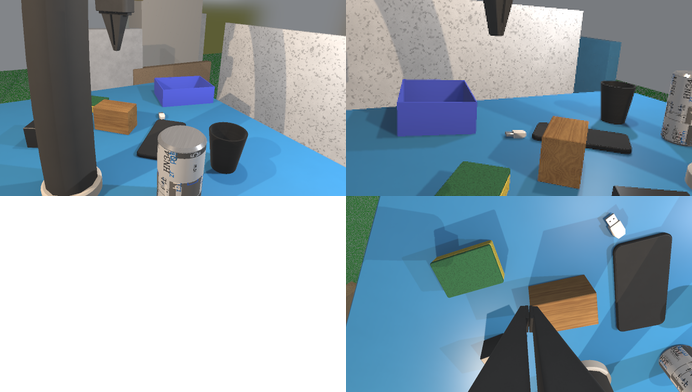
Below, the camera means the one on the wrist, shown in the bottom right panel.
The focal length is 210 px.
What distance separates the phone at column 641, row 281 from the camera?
31.9 centimeters.

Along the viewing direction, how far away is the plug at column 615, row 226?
27.8 centimeters.

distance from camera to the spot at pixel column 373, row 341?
38.7 centimeters.

